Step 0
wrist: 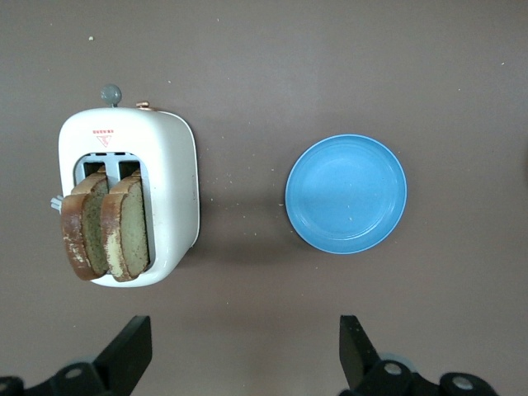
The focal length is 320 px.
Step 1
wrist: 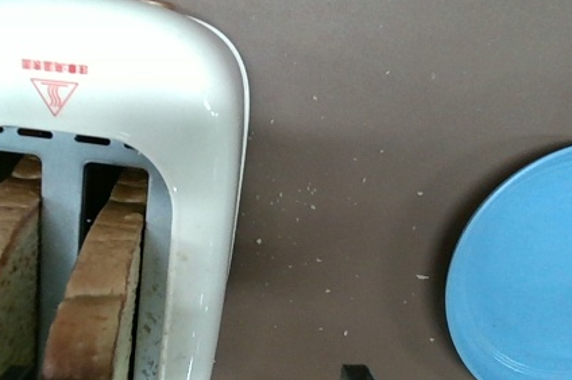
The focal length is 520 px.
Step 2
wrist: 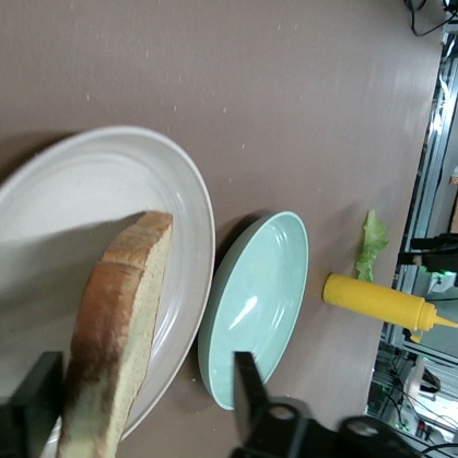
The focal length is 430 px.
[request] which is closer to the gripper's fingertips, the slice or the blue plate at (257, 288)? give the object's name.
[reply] The slice
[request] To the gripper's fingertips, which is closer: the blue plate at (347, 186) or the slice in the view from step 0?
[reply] The slice
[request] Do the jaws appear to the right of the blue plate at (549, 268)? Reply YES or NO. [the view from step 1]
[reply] NO
